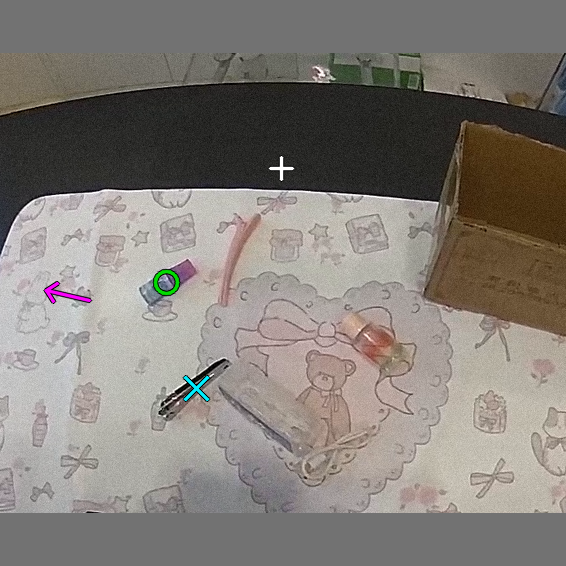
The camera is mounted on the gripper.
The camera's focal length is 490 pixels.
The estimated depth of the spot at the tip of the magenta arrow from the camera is 49 cm.
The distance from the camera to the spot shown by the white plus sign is 51 cm.
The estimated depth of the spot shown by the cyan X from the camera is 43 cm.
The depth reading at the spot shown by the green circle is 46 cm.
